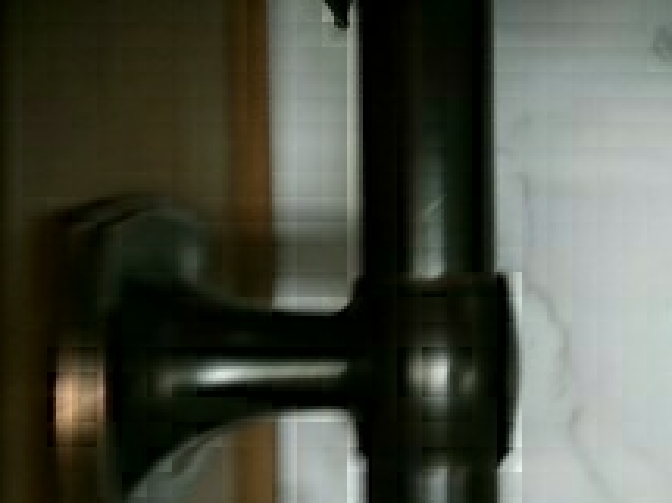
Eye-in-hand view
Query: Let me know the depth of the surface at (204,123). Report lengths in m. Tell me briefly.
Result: In this image, the depth of the surface at (204,123) is roughly 0.189 metres.
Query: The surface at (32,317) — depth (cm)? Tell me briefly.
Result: The distance from the camera to the surface at (32,317) is 12.5 centimetres.
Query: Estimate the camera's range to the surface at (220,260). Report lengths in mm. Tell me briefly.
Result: Looking through the camera, the surface at (220,260) is about 196 millimetres away.
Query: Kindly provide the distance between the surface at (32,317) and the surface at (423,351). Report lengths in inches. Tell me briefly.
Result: The surface at (32,317) and the surface at (423,351) sit about 2.1 inches from each other.
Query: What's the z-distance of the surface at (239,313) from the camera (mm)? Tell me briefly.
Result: The estimated depth of the surface at (239,313) from the camera is 150 millimetres.
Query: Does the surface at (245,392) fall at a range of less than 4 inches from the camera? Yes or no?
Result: No.
